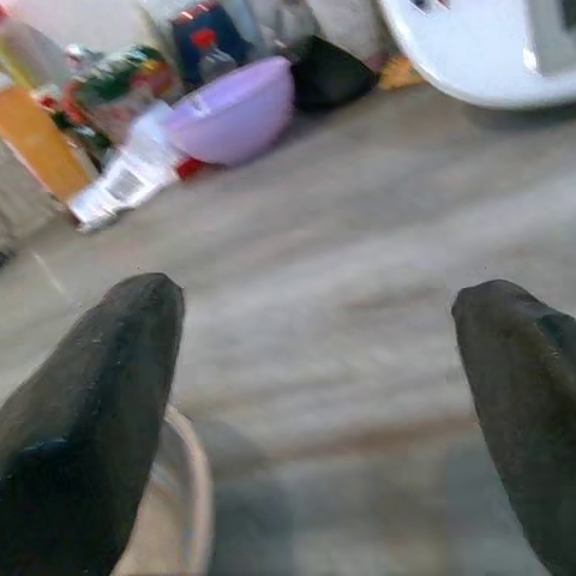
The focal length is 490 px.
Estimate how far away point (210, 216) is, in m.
0.390
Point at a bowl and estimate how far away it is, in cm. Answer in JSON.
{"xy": [233, 119], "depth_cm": 42.7}
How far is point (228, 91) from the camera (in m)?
0.515
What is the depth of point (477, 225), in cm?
22.6
